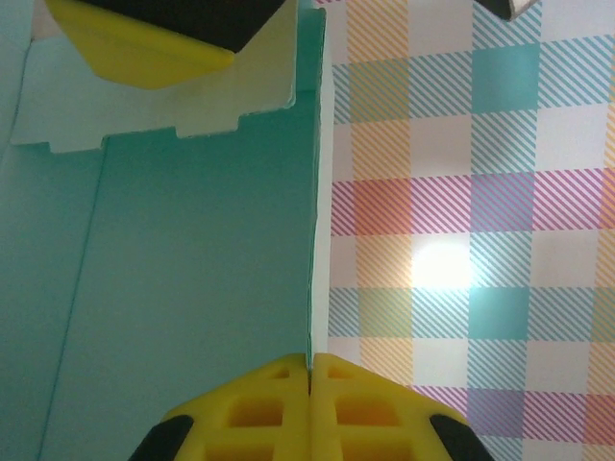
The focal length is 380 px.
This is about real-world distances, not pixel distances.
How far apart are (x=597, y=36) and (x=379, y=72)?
28.8cm

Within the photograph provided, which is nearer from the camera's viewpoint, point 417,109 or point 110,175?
point 110,175

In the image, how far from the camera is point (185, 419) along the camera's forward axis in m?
0.063

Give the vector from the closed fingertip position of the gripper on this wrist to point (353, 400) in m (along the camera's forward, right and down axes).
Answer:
(-0.021, 0.008, -0.003)

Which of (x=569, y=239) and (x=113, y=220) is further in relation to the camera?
(x=569, y=239)

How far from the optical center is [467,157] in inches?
21.96

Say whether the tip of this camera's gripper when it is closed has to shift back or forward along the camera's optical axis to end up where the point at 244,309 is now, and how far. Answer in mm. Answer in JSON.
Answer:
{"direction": "forward", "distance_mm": 42}

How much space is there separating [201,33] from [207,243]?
0.286 ft

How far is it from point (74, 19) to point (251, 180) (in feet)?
0.281

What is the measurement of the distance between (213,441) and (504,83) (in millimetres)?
611

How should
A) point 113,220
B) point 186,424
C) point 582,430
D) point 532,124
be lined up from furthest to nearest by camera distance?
point 582,430
point 532,124
point 113,220
point 186,424

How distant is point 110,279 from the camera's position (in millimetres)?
148

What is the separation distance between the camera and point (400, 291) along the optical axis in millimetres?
613

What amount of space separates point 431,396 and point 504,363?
0.428ft

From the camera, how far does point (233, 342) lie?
0.432 ft

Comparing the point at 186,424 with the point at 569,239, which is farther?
the point at 569,239

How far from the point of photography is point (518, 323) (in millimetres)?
588

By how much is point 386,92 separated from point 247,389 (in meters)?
0.560

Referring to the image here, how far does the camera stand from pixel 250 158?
0.150 metres

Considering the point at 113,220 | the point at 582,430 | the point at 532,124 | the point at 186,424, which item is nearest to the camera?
the point at 186,424

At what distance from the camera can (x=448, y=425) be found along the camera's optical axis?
0.060 meters

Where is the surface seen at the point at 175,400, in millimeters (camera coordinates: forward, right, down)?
(134, -46, 60)

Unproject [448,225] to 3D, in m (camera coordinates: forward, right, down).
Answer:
(0.581, 0.224, -0.010)

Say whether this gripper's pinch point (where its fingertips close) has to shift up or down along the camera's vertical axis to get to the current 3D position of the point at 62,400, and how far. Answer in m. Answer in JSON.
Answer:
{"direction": "down", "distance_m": 0.030}

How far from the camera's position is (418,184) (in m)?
0.578

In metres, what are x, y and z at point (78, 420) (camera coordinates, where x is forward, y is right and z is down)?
(0.142, -0.085, 0.071)

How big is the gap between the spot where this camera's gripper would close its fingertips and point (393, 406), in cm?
2.9
